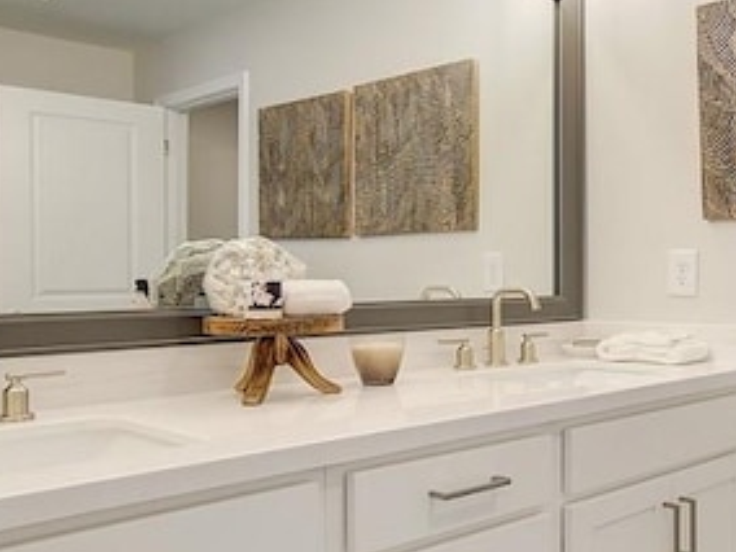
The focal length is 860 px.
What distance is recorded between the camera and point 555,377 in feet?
6.42

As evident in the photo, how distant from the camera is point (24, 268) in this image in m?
1.57

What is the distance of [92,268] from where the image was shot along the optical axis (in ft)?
5.42

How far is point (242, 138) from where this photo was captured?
1.85m

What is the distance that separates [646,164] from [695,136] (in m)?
0.17

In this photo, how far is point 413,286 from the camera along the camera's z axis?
2136 millimetres

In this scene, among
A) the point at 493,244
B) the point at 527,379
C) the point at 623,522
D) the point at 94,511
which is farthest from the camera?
the point at 493,244

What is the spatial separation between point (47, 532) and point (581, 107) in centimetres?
185

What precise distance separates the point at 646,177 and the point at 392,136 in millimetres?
702

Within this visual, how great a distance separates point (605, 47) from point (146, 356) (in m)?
1.50

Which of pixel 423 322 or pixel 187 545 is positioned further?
pixel 423 322

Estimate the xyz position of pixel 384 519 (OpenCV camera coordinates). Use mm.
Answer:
(30, 360, 1278)

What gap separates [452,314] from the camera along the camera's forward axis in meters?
2.17

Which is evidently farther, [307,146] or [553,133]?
[553,133]

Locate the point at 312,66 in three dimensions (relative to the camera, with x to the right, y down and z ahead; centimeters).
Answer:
(-11, -47, 197)

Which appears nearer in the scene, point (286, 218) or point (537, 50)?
point (286, 218)

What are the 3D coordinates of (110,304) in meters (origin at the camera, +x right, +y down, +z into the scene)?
(-0.45, 0.05, 1.67)

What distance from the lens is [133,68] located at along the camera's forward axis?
1704mm

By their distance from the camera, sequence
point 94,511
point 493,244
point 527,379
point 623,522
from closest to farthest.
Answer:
point 94,511 < point 623,522 < point 527,379 < point 493,244

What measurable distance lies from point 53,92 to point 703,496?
60.0 inches

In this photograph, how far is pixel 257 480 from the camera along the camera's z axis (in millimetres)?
1161

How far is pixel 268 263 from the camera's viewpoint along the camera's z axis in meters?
1.71

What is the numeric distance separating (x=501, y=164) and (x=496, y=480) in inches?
44.1
